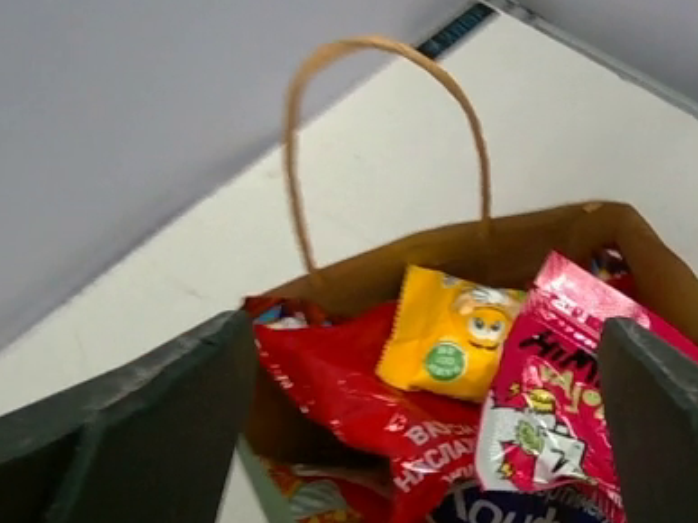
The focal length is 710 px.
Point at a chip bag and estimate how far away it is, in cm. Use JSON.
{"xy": [543, 439], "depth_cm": 25.5}
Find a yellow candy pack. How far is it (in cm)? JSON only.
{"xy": [451, 325], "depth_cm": 28.3}
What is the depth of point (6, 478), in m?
0.069
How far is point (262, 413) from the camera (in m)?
0.285
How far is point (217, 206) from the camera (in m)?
0.632
